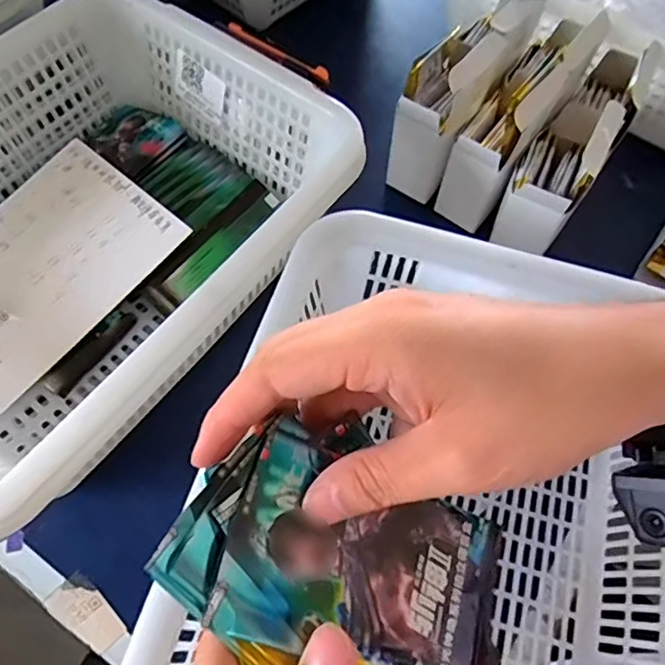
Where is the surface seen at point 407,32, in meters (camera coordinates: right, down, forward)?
(0.082, -0.325, 0.627)

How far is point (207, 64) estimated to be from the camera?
440mm

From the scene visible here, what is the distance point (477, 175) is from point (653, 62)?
17.6cm

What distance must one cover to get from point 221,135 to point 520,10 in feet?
0.838

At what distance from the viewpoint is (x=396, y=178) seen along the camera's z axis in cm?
50.5

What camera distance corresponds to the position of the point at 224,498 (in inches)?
8.15

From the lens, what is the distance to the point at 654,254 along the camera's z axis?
1.592ft

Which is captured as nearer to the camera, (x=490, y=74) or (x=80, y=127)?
(x=490, y=74)

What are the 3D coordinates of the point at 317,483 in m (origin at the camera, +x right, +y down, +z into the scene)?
(-0.006, 0.056, 0.215)

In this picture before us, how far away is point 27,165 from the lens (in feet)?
1.529

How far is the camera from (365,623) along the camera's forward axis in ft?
0.704

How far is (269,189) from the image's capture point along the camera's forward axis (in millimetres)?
474

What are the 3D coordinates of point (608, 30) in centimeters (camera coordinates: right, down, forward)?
(22.1, -24.2, 46.2)

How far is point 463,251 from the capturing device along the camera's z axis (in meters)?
0.357

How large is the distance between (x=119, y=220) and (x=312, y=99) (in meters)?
0.169

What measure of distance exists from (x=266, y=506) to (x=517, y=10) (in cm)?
42.7

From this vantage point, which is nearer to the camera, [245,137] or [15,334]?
[15,334]

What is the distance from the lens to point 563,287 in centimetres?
34.9

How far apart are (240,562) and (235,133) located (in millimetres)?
363

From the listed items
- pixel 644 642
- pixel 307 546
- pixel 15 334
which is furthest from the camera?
pixel 15 334

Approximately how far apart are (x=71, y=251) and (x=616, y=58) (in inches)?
17.70

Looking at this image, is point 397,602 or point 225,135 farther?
point 225,135

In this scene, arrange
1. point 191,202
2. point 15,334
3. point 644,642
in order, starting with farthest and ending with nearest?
1. point 191,202
2. point 15,334
3. point 644,642
